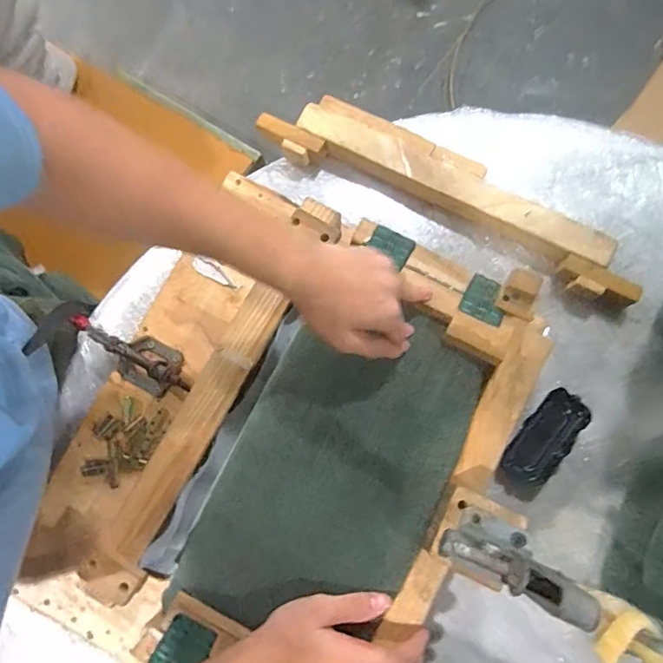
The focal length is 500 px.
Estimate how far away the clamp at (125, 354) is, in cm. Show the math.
Opposite edges: (72, 323), (182, 366)
Actual span ≈ 13.6 cm
Apparent span = sqrt((182 - 72)^2 + (366 - 323)^2) = 118 px
Depth = focal length * actual span / apparent span = 500 * 13.6 / 118 = 57.6 cm
